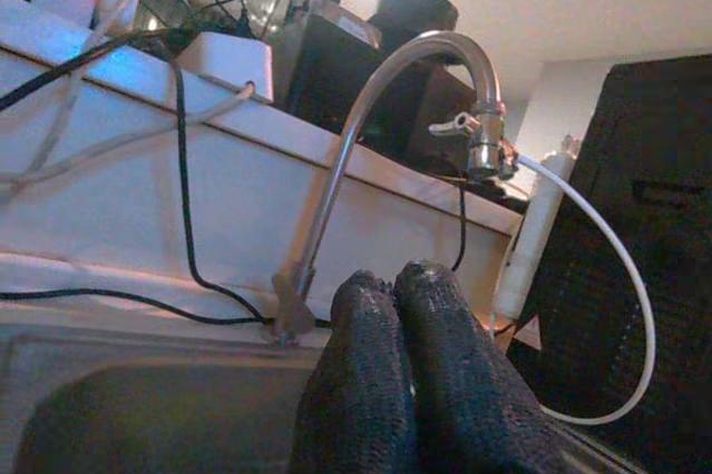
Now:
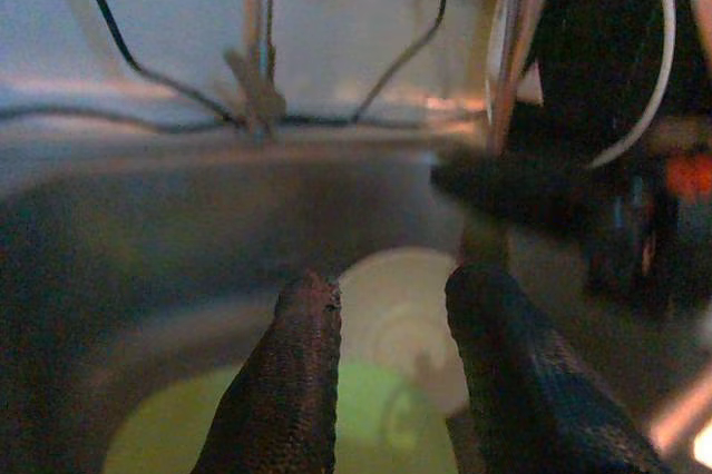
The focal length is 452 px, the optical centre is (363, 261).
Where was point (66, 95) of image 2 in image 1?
[129, 281]
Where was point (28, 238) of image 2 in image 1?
[57, 426]
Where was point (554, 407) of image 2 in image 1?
on the gripper
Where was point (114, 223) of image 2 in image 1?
[133, 410]
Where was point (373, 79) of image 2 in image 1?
hidden
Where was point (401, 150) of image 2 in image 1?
hidden
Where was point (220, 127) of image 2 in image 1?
[249, 322]
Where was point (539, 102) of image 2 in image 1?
[538, 348]
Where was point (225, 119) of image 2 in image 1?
[257, 318]
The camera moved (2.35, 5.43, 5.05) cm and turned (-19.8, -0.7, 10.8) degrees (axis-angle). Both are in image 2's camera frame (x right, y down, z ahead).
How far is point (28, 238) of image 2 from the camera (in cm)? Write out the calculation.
Same point in image 1: (57, 426)
Lens distortion: small
Corrected for the turn = (57, 426) rotated by (19.8, 0.7, -10.8) degrees = (108, 312)
Parallax in x = 108 - 28 = 80 px
Pixels from centre = 108 - 363 = -255 px
Depth = (focal length * move right - pixels from centre * move ahead) / parallax = (452 * 2.35 - (-255) * 5.05) / 80 = (1062.2 - (-1287.75)) / 80 = 2349.95 / 80 = 29.4 cm
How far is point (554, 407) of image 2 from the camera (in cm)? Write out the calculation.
Same point in image 1: it moves with the camera, so can't triangulate
Depth by eye: about 6.1 cm
